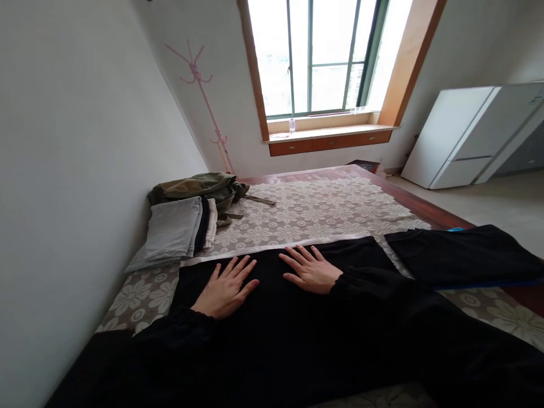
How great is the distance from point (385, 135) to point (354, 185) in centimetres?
185.3

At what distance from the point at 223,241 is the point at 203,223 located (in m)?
0.103

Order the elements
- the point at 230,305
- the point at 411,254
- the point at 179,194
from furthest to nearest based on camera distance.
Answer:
1. the point at 179,194
2. the point at 411,254
3. the point at 230,305

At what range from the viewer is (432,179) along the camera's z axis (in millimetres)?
1997

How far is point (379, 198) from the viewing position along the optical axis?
70.0 cm

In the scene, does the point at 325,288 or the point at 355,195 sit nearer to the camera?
the point at 325,288

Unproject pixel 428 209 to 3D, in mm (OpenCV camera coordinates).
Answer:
(570, 26, 619)

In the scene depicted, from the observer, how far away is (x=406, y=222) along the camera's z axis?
0.562 meters

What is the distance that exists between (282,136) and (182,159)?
1.161 meters

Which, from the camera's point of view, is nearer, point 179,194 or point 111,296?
point 111,296

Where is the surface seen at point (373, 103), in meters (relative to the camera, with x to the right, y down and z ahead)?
(1.292, -1.703, 2.192)

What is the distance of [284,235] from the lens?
56.3 centimetres

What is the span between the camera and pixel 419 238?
456 mm

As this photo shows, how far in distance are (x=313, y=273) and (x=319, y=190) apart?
520mm

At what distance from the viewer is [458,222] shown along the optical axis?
548 millimetres

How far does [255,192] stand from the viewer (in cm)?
84.4

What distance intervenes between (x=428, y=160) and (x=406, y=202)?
1.965 metres

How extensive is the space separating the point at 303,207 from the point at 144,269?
0.564 meters

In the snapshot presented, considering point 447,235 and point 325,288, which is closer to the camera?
point 325,288

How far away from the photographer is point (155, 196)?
27.55 inches

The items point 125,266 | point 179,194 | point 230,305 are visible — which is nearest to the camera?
point 230,305

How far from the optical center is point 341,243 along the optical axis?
0.495 metres

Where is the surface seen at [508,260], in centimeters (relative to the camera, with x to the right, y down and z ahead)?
(55.8, 17.8, 39.4)
